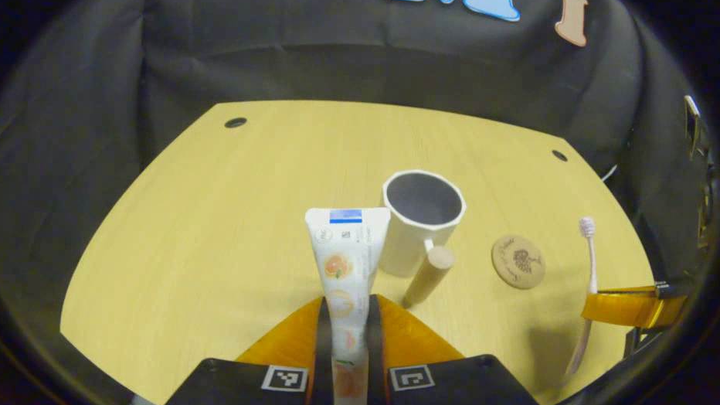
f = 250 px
Is a wooden peg handle visible? Return a boolean.
true
Tell me the distance from the viewpoint to the point at (488, 193).
about 40.8 cm
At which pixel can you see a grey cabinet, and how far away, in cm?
This photo doesn't show any grey cabinet.
Give a pixel on a light wooden table, and its distance along the optical axis in cm.
(225, 225), 30.9 cm
Depth estimate for the white toothpaste tube, please.
about 11.6 cm
